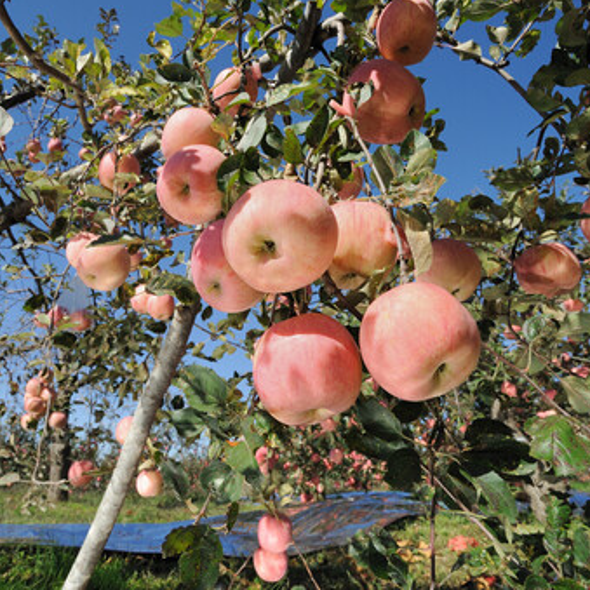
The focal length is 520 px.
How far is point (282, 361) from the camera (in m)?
0.409
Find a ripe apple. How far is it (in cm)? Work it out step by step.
Position in the image: (418, 341)
Opposite edges: (362, 319), (476, 364)
Apparent span = sqrt((476 - 362)**2 + (364 - 319)**2) = 123 px
Real span ~ 8.9 cm
Distance from the camera = focal length * real span / apparent span = 520 * 8.9 / 123 = 37.6 cm
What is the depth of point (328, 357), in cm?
40.2
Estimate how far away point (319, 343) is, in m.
0.403
